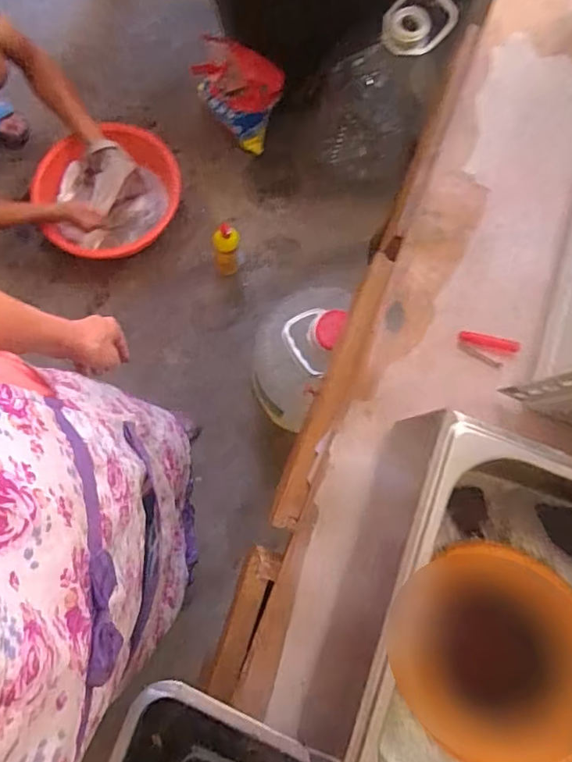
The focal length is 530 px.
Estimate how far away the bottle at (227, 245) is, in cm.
130.3
